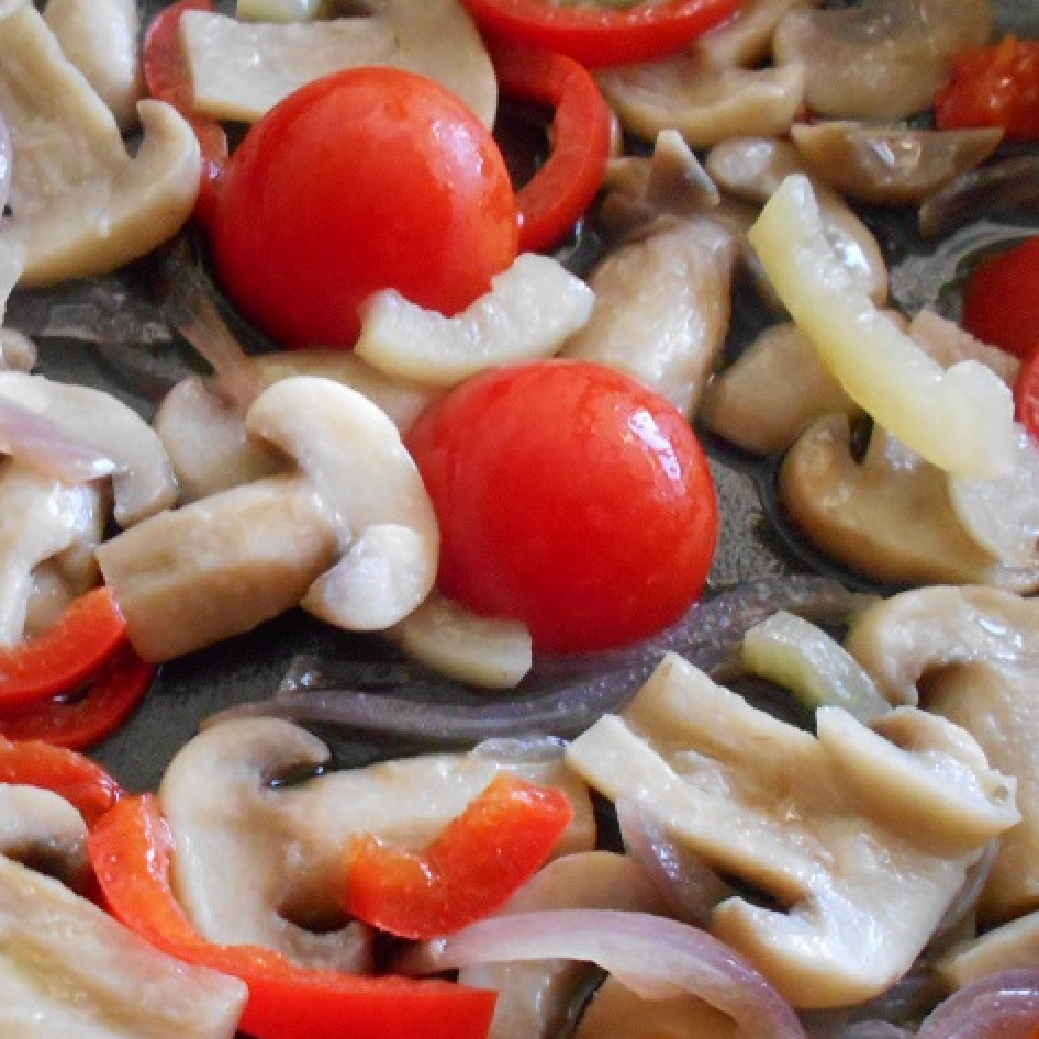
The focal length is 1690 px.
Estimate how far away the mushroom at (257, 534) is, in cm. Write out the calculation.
Opposite edges: (98, 549), (438, 549)
Physical size: about 3.6 cm
Size in pixels = 438 - 98 = 340 px
Depth = focal length * physical size / size in pixels = 1690 * 3.6 / 340 = 17.9 cm
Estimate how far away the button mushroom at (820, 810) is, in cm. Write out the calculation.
Opposite edges: (665, 655), (937, 930)
Physical size: about 3.9 cm
Size in pixels = sqrt((937 - 665)^2 + (930 - 655)^2) = 387 px
Depth = focal length * physical size / size in pixels = 1690 * 3.9 / 387 = 17.0 cm
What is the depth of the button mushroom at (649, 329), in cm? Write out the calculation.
Opposite edges: (709, 217), (637, 381)
Physical size: about 2.1 cm
Size in pixels = sqrt((709 - 637)^2 + (381 - 217)^2) = 179 px
Depth = focal length * physical size / size in pixels = 1690 * 2.1 / 179 = 19.8 cm
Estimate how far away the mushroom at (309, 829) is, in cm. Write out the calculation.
Opposite edges: (157, 792), (588, 848)
Physical size: about 4.4 cm
Size in pixels = sqrt((588 - 157)^2 + (848 - 792)^2) = 435 px
Depth = focal length * physical size / size in pixels = 1690 * 4.4 / 435 = 17.1 cm
